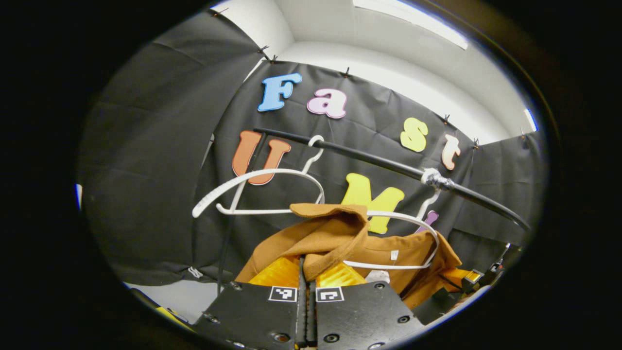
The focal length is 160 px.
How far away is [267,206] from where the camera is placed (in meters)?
0.756

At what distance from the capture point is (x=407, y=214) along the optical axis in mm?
680

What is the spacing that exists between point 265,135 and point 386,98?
79.9cm

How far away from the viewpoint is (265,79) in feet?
2.730

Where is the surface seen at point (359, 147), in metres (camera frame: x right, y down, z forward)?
(0.248, -0.175, 0.748)

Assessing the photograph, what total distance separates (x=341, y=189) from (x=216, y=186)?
0.683 metres

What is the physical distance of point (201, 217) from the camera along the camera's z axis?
747 millimetres

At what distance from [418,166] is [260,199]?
86.0 cm

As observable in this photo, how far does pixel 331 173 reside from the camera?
72.8cm

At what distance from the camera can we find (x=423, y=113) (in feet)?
2.303

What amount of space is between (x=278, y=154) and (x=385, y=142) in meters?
0.560

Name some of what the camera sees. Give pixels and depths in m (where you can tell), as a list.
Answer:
- black rail [369,160]: 0.236 m
- brown garment [388,248]: 0.194 m
- empty white hanger [281,171]

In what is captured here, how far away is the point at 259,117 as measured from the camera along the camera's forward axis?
2.691 ft

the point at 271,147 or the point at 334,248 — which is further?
the point at 271,147

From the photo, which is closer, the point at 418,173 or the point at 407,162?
the point at 418,173

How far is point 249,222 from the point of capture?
2.410 feet

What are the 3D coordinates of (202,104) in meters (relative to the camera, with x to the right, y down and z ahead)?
(-0.589, -0.453, 0.604)

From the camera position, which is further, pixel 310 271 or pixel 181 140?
pixel 181 140
